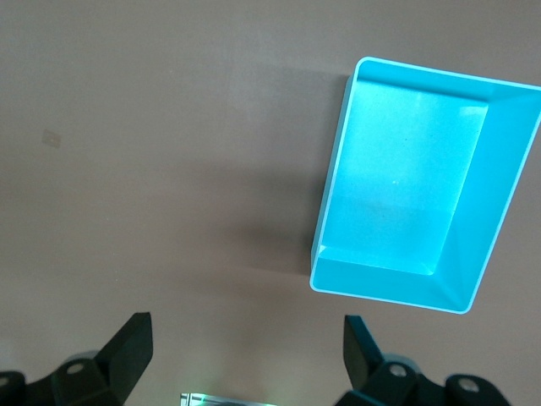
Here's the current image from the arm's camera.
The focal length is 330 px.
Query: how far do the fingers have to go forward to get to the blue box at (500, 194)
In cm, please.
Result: 28.8 cm
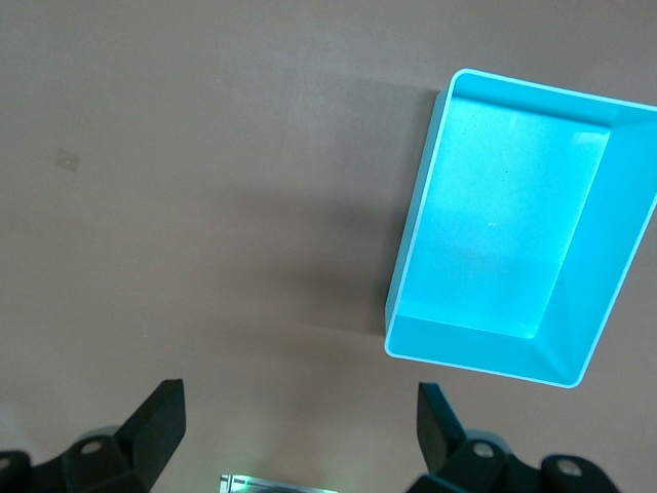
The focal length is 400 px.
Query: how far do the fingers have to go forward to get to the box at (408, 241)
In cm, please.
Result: 29.5 cm
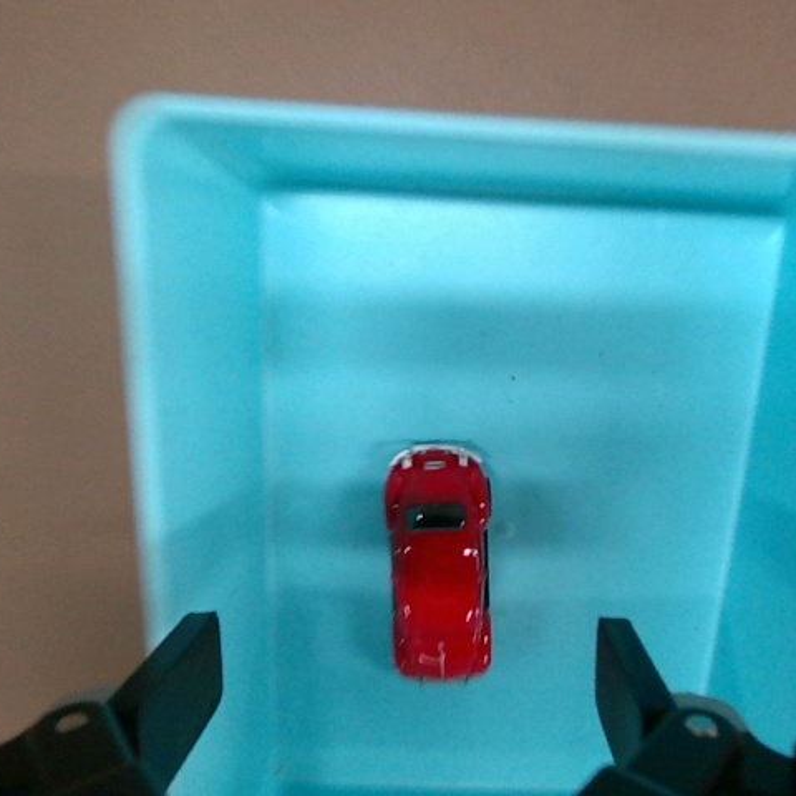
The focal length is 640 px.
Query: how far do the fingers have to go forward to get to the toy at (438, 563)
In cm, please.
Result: 8.9 cm
